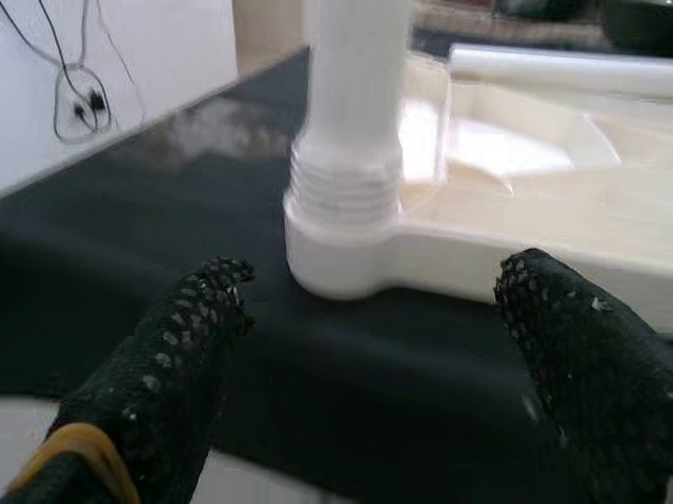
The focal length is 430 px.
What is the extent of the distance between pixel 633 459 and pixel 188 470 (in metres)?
0.07

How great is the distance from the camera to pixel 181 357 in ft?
0.22

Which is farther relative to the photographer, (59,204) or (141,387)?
(59,204)

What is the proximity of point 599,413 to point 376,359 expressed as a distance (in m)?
0.11

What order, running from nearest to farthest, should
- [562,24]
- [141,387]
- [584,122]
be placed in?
[141,387], [584,122], [562,24]

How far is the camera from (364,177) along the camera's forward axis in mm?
161

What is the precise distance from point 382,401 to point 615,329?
115 millimetres

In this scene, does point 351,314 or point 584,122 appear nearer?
point 351,314

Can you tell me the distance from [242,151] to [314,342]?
19.1cm

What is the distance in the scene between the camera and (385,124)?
0.15m

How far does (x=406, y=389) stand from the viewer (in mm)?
168

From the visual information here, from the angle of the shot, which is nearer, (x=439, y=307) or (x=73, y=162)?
(x=439, y=307)

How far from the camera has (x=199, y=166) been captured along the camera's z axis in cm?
29.4

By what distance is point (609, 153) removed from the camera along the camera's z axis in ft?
0.96

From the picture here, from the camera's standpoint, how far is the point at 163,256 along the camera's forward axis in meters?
0.21

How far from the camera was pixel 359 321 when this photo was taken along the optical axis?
189 millimetres

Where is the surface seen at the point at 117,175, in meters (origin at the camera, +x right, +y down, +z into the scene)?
(-0.142, -0.046, 0.272)

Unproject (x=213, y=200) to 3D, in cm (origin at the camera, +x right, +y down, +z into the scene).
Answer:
(-7.6, -2.9, 26.0)

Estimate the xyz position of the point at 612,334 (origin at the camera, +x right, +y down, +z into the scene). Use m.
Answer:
(0.044, 0.014, 0.068)

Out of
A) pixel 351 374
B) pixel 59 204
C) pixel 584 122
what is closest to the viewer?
pixel 351 374

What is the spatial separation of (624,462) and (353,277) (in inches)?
5.13

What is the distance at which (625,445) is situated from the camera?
2.43 inches

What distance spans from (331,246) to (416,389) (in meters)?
0.07
